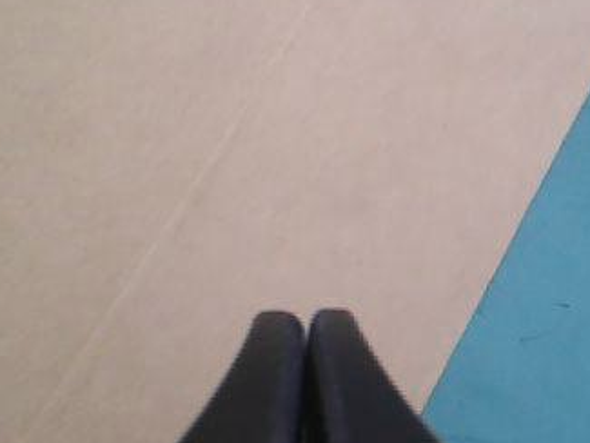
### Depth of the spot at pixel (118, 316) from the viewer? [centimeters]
About 27.4 centimeters from the camera.

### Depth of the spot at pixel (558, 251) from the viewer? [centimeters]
About 30.9 centimeters from the camera.

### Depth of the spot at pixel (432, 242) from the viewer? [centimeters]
About 30.1 centimeters from the camera.

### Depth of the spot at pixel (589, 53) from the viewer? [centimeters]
About 32.5 centimeters from the camera.

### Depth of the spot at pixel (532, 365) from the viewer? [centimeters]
About 29.9 centimeters from the camera.

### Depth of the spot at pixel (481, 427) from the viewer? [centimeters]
About 29.3 centimeters from the camera.

